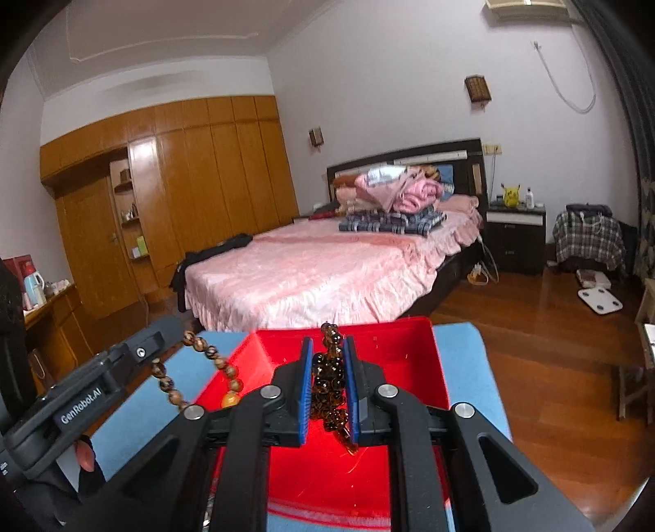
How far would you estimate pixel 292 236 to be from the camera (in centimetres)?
180.5

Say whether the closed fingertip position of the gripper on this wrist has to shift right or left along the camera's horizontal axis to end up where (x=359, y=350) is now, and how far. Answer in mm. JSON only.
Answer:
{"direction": "right", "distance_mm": 41}

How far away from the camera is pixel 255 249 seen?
161.2 centimetres

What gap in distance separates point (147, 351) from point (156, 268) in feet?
10.239

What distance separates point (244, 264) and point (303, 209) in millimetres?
2645

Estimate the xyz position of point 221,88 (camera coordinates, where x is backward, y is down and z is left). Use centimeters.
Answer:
(-255.9, -269.6, 150.4)

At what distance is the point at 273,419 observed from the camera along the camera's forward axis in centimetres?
6.8

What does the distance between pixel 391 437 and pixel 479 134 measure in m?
2.339

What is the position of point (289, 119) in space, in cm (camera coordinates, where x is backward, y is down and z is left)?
(-315.6, -236.7, 56.8)

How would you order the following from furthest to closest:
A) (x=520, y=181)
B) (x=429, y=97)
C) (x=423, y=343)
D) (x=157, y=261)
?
(x=157, y=261)
(x=429, y=97)
(x=520, y=181)
(x=423, y=343)

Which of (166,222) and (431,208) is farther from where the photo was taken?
(166,222)

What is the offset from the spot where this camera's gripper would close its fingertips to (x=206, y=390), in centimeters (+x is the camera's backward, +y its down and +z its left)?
(-10.8, 8.7, 13.5)

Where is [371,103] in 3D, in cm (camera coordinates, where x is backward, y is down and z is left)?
(-217.4, -187.1, -46.8)

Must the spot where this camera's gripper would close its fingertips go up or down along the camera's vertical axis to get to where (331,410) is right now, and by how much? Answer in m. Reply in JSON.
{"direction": "down", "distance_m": 0.023}

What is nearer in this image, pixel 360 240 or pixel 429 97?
pixel 360 240

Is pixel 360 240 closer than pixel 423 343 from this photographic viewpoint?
No

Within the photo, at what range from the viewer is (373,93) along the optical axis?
2103mm

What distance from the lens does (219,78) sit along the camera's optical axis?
2.486 m

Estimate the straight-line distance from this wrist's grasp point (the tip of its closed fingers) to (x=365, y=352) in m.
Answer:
0.207

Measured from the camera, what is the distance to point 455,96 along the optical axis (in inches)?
61.02

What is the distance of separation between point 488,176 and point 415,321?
209.0 centimetres

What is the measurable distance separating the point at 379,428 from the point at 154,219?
3.230 m

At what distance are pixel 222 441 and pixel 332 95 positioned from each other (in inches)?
130.42

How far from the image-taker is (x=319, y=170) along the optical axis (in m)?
3.157

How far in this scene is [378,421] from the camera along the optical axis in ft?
0.221

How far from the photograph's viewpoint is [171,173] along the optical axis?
8.021 ft

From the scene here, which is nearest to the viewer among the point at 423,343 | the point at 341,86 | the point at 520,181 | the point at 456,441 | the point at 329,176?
the point at 456,441
